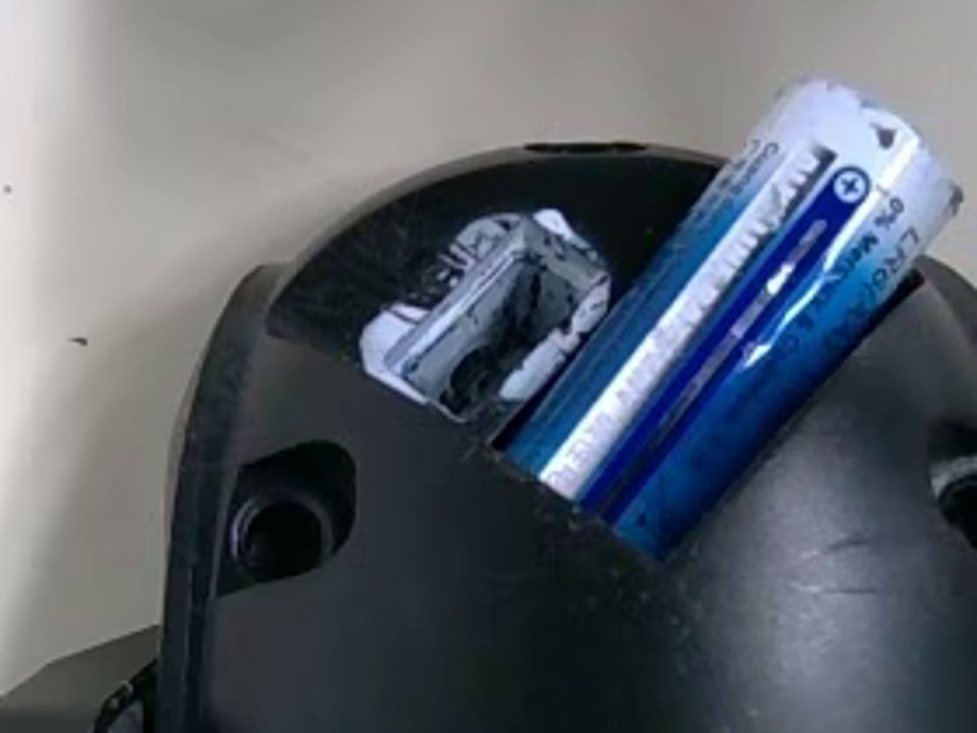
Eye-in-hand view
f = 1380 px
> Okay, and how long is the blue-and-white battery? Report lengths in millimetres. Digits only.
31
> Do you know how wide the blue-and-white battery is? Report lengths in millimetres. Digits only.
12
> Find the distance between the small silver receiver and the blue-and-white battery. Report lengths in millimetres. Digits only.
16
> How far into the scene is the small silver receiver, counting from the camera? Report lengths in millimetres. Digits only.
86
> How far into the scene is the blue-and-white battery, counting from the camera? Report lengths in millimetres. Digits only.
81
